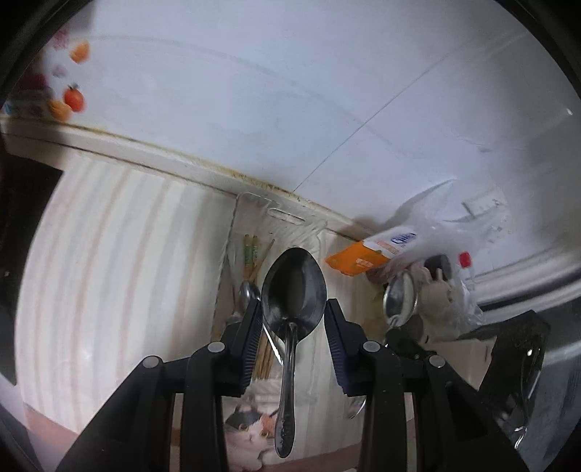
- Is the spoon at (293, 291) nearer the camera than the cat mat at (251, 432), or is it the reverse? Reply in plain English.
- The spoon, by the look of it.
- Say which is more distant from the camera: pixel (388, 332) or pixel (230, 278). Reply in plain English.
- I'd go with pixel (230, 278).
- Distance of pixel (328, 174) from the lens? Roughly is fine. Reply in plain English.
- It's about 0.34 m away.
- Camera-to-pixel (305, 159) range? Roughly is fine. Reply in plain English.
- That's 0.32 m.
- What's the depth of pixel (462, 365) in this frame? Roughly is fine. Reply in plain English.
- Approximately 0.33 m.
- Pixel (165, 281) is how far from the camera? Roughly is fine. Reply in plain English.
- Roughly 0.29 m from the viewpoint.
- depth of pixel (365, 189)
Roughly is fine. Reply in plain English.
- Approximately 0.36 m.
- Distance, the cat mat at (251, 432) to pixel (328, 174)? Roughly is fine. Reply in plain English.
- About 0.44 m.
